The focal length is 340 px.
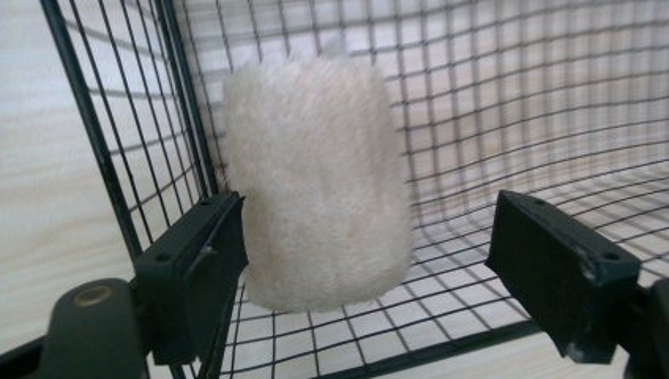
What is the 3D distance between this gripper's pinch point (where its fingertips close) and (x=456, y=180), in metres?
0.086

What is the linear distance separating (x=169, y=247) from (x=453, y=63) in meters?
0.153

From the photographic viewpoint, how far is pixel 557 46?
6.82 inches

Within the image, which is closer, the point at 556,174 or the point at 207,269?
the point at 207,269

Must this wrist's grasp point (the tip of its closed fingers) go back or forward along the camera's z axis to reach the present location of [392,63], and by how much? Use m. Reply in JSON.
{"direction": "forward", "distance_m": 0.047}

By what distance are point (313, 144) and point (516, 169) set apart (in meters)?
0.134

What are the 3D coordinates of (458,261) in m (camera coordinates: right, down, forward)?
(0.069, 0.040, 0.191)

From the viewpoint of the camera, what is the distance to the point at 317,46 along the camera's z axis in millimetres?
152

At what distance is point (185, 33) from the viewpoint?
14.0 cm

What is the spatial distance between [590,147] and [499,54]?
0.078 meters

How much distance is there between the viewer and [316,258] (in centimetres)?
10.3

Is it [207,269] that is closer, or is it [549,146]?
[207,269]

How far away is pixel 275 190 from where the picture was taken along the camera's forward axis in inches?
3.71

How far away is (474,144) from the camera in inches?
6.97

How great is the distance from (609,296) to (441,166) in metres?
0.118

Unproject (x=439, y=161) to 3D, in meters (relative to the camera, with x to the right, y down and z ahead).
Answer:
(0.054, -0.014, 0.176)

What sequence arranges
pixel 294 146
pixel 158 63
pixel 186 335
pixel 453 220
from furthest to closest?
pixel 453 220 → pixel 158 63 → pixel 294 146 → pixel 186 335

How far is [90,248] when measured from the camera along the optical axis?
0.154 m

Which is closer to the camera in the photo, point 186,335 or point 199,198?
point 186,335

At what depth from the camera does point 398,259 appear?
0.108 metres

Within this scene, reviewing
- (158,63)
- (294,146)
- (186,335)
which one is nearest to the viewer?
(186,335)

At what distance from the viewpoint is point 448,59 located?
6.50 inches

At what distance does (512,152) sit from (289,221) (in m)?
0.139

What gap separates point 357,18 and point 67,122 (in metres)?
0.131

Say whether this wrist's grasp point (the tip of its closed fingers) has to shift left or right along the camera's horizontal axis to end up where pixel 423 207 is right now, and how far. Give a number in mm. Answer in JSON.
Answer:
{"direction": "right", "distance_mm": 37}

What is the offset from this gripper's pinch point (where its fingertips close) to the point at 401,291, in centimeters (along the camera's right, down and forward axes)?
(2.7, 4.8, 7.5)

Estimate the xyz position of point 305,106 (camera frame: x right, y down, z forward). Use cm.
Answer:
(-0.9, -2.4, 9.9)
